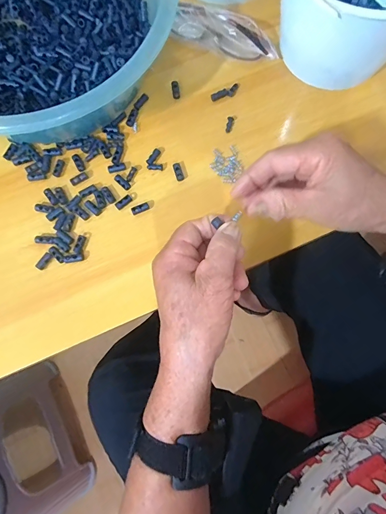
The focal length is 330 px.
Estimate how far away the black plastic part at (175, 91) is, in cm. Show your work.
Edges: (173, 80), (177, 99)
Physical span ~ 2.1 cm
Span in pixels = sqrt((177 - 173)**2 + (99 - 80)**2) = 19 px
Depth = focal length * physical span / span in pixels = 330 * 2.1 / 19 = 36.5 cm
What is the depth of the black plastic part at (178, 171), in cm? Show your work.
Edges: (175, 163), (181, 181)
Physical span ~ 2.0 cm
Span in pixels = sqrt((181 - 175)**2 + (181 - 163)**2) = 19 px
Depth = focal length * physical span / span in pixels = 330 * 2.0 / 19 = 34.7 cm
